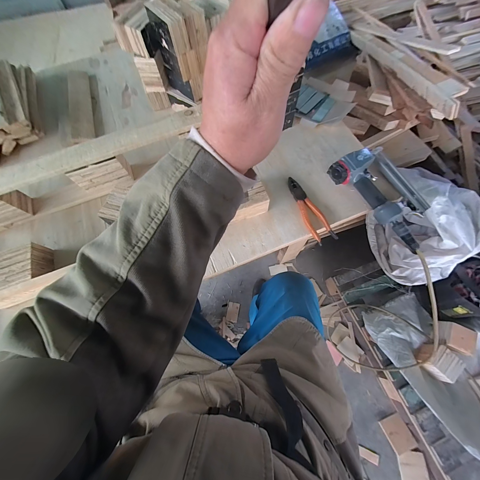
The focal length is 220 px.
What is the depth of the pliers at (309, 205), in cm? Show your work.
Opposite edges: (295, 180), (331, 236)
Real size across the view ≈ 17.2 cm
Size in the image = √((331 - 295)² + (236 - 180)²) = 67 px
Distance from the camera = focal length × real size / size in the image = 220 × 17.2 / 67 = 56.5 cm
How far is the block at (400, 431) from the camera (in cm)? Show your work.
Opposite edges: (388, 416), (408, 451)
Real size across the view ≈ 16.2 cm
Size in the image = √((408 - 388)² + (451 - 416)²) = 40 px
Distance from the camera = focal length × real size / size in the image = 220 × 16.2 / 40 = 89.1 cm
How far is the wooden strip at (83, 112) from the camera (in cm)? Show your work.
Opposite edges: (78, 71), (83, 142)
Real size across the view ≈ 25.8 cm
Size in the image = √((83 - 78)² + (142 - 71)²) = 71 px
Distance from the camera = focal length × real size / size in the image = 220 × 25.8 / 71 = 79.9 cm
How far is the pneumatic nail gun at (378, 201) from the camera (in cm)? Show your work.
Opposite edges: (329, 167), (418, 248)
Real size across the view ≈ 30.2 cm
Size in the image = √((418 - 329)² + (248 - 167)²) = 120 px
Distance from the camera = focal length × real size / size in the image = 220 × 30.2 / 120 = 55.4 cm
